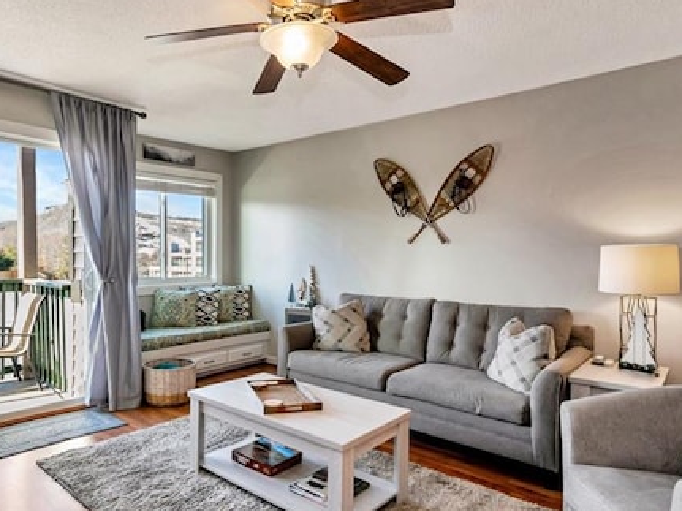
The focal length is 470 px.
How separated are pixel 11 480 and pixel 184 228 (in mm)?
3143

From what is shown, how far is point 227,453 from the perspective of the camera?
8.86ft

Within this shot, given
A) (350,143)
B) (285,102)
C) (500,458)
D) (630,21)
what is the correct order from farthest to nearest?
(350,143) > (285,102) > (500,458) > (630,21)

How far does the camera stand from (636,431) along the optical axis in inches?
78.4

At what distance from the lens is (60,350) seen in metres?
3.94

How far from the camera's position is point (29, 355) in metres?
3.88

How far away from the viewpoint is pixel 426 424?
3091 mm

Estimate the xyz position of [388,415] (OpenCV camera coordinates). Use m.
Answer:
(0.23, 0.81, 2.37)

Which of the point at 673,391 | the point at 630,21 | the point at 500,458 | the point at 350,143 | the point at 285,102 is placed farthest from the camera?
the point at 350,143

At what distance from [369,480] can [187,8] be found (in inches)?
103

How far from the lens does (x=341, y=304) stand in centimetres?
430

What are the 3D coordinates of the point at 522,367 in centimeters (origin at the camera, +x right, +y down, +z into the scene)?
(107, 67, 288)

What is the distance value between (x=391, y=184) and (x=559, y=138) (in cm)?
135

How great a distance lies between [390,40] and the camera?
2.68 m

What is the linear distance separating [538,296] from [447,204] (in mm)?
1009

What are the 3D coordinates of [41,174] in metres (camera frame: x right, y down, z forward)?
(-2.41, -0.65, 3.54)

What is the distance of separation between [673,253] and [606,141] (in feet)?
3.06

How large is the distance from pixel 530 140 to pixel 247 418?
9.16 ft

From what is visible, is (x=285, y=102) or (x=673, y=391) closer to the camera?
(x=673, y=391)

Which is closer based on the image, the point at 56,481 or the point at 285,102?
the point at 56,481

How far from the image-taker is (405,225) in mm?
4220

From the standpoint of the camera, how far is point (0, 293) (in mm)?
3487

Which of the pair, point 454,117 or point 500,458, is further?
point 454,117
